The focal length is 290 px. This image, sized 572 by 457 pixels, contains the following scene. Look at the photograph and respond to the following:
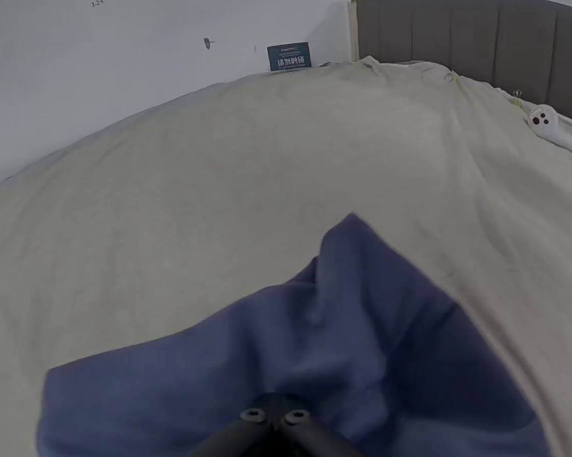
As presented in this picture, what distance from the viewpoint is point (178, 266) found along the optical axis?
21.6 centimetres

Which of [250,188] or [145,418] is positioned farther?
[250,188]

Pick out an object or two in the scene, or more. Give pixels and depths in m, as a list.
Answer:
- shirt [360,344]: 0.123 m

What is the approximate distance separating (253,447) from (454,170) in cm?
33.2

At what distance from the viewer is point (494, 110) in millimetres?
452

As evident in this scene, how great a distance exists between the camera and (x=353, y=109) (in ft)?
1.54

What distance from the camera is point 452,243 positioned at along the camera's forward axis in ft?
0.68

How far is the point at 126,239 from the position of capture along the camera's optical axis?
250mm

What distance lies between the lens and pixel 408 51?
78.9 cm

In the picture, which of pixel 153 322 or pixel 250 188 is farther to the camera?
pixel 250 188

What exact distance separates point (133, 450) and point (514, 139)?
1.892 ft

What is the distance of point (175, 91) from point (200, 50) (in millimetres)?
180

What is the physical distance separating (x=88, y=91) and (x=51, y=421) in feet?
3.57

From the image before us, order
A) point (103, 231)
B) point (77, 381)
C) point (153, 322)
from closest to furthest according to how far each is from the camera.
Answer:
point (77, 381), point (153, 322), point (103, 231)

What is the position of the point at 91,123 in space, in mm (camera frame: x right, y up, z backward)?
(-702, 413, -862)

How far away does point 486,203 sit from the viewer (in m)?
0.24

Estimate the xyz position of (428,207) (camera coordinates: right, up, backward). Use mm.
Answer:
(131, 22, -246)

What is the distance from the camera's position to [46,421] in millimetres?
95
